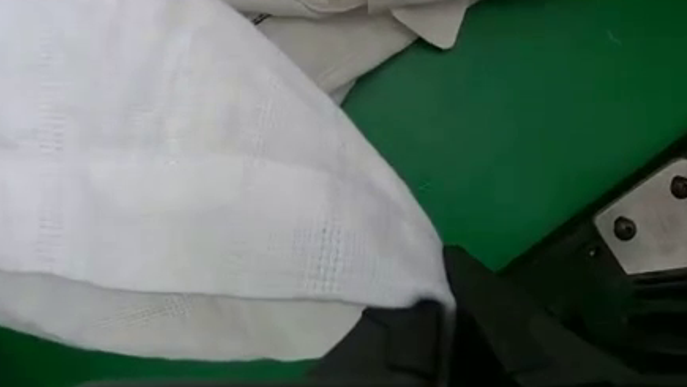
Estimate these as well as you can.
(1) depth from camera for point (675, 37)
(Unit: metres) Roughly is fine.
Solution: 0.21m
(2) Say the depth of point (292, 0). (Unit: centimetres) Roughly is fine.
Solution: 20cm
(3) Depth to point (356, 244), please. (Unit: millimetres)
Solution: 98mm
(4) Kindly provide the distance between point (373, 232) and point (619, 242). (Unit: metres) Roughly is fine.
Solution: 0.15m
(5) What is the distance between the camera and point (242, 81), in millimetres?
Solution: 117mm
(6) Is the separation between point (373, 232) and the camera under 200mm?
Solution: yep
